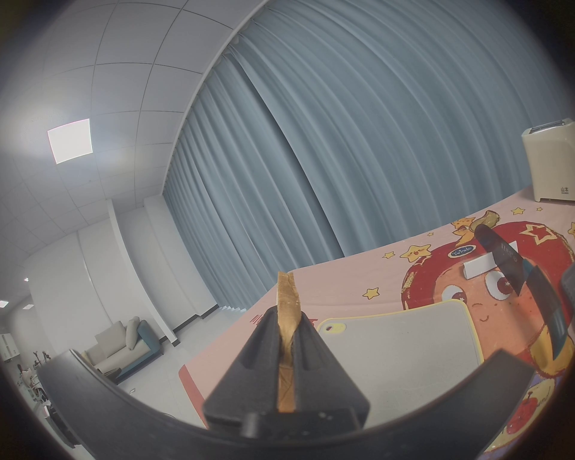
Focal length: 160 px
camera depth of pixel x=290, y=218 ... 1.2 meters
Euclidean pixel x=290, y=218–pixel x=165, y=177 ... 3.0 meters
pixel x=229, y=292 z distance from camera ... 2.4 meters
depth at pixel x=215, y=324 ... 2.3 meters
